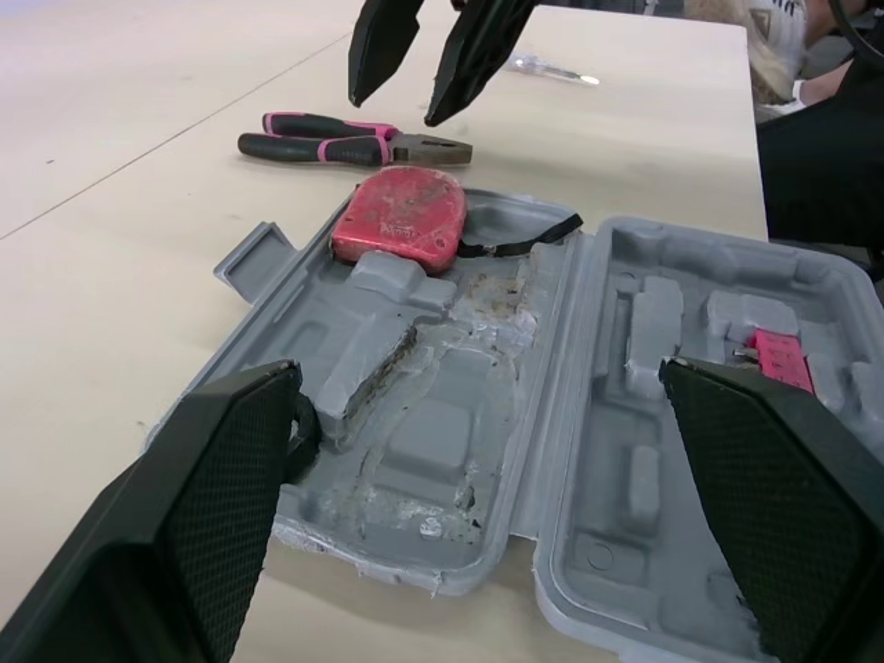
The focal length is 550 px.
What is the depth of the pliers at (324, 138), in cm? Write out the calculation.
Actual size: about 15.4 cm
Endpoints: (242, 134), (471, 146)
Size in the image = sqrt((471 - 242)^2 + (146 - 134)^2) = 229 px
Depth = focal length * actual size / size in the image = 550 * 15.4 / 229 = 37.0 cm
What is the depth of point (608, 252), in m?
0.253
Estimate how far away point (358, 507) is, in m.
0.171
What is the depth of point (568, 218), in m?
0.267
